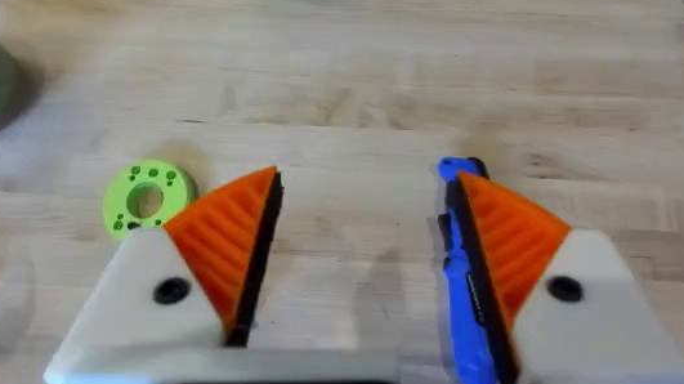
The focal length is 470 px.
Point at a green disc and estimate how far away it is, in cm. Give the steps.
Location: (150, 174)
Opposite edges: (103, 216), (186, 174)
Size in pixels = sqrt((186 - 103)**2 + (216 - 174)**2) = 93 px
True size ~ 9.0 cm
Distance = focal length * true size / size in pixels = 470 * 9.0 / 93 = 45.5 cm
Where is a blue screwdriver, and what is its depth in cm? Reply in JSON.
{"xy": [470, 343], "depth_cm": 38.2}
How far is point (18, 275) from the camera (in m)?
0.473
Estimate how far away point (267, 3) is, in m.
0.557
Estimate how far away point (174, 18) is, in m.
0.560
